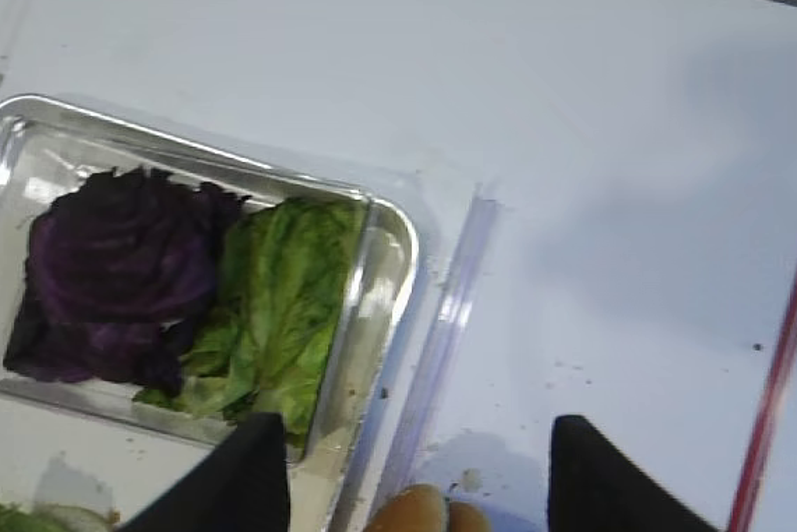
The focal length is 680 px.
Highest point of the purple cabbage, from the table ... 54 mm.
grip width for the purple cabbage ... 99 mm.
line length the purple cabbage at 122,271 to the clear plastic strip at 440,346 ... 163 mm.
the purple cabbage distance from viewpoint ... 328 mm.
